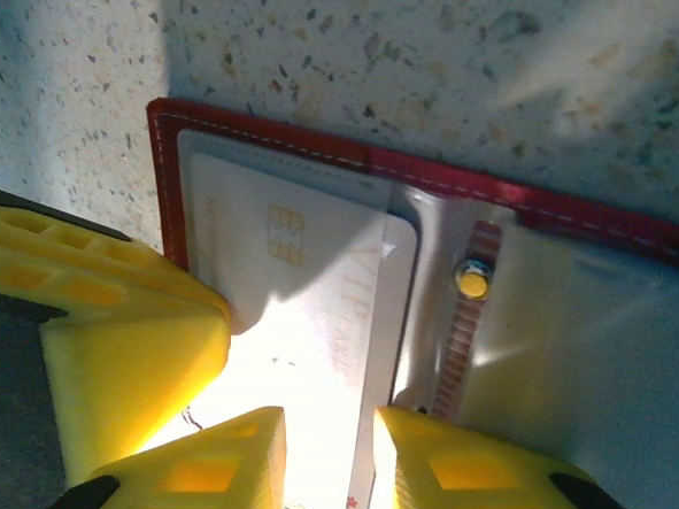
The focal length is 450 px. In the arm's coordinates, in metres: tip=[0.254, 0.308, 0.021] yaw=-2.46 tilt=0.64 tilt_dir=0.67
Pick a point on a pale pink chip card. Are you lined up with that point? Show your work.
Pale pink chip card: at (298, 264)
Where the gripper would land, going straight down: (352, 406)
Error right in the picture: about -0.013 m
Error up in the picture: about 0.031 m
Picture right, in the arm's axes = (cos(yaw), sin(yaw)) = (cos(-2.46), sin(-2.46)) = (-0.777, -0.630)
Picture up, in the arm's axes = (-sin(yaw), cos(yaw)) = (0.630, -0.777)
Move = error right * picture right + error up * picture up = -0.013 * (-0.777, -0.630) + 0.031 * (0.630, -0.777) = (0.030, -0.016) m
Target = tip + move = (0.254, 0.308) + (0.030, -0.016) = (0.284, 0.292) m
Length of the move = sqrt(0.030^2 + (-0.016)^2) = 0.034 m
Lined up (within 0.02 m)? 0.034 >= 0.02, so no
